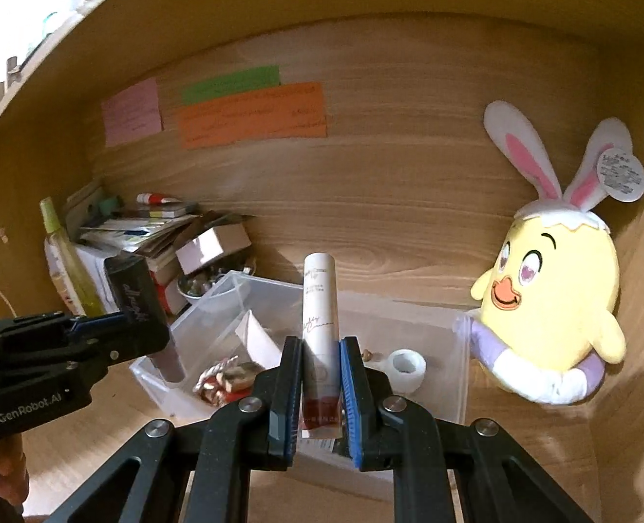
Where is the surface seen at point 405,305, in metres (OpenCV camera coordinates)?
(0.077, 0.040, 0.266)

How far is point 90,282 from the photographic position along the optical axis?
1.078 ft

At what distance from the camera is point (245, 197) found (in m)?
0.38

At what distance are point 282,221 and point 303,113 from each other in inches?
5.54

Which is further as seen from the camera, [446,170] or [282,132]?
[282,132]

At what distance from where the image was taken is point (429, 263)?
1.157 ft

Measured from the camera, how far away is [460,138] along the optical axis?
0.27m

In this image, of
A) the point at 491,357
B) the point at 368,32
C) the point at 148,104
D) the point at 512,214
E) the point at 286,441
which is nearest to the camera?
the point at 286,441

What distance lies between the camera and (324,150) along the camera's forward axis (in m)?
0.32

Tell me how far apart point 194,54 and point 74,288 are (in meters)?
0.35

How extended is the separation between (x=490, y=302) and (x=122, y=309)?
0.949ft

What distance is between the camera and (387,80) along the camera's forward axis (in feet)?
0.87

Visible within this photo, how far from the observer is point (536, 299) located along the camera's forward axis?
190 millimetres

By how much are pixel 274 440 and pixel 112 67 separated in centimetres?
43.1

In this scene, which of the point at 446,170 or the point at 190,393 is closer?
the point at 190,393

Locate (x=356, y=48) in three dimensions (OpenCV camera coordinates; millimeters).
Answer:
(36, -222, 255)

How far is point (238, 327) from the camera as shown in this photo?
1.078 ft

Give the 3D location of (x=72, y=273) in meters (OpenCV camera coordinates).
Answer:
(-0.336, 0.013, 0.303)

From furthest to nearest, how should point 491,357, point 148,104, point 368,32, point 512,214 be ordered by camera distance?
point 148,104 > point 512,214 > point 368,32 > point 491,357

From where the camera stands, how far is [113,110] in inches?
14.18

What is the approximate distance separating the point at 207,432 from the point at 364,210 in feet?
1.02

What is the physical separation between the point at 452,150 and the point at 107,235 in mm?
432

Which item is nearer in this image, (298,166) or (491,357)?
(491,357)
